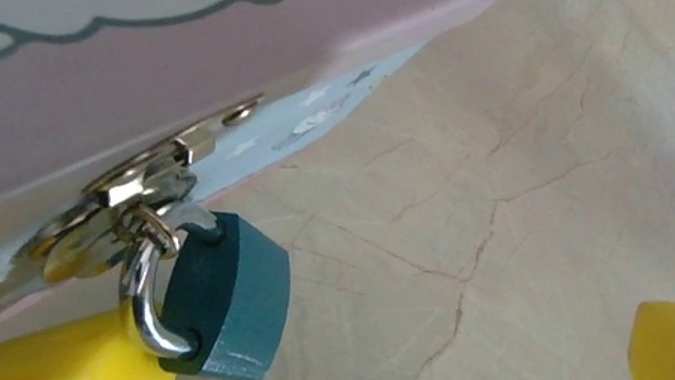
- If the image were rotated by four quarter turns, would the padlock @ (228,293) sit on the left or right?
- left
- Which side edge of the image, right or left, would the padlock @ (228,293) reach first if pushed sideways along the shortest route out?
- left
